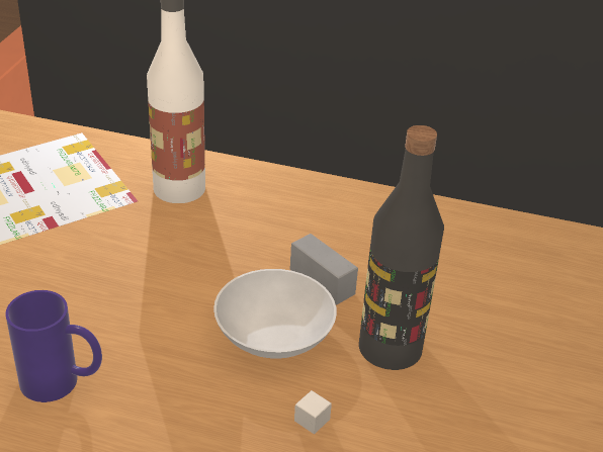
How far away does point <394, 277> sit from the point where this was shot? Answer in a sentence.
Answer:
I'd estimate 1.029 m.
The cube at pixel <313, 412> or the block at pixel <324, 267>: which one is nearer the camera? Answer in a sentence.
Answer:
It's the cube.
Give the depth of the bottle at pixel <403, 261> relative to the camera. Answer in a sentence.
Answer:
It's 1.012 m away.
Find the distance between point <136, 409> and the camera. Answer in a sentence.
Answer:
It's about 1.044 m away.
